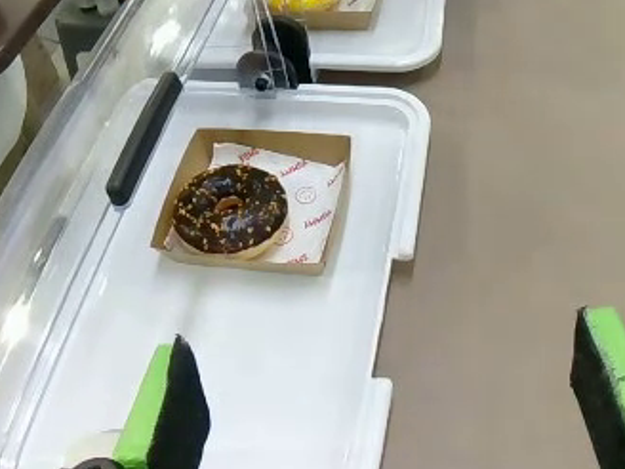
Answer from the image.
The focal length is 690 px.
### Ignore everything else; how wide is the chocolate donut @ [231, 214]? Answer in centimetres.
9.2 centimetres

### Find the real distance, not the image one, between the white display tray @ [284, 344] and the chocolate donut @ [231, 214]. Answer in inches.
4.6 inches

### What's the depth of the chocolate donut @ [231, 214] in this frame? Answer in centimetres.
54.5 centimetres

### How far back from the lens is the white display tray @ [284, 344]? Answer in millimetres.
480 millimetres

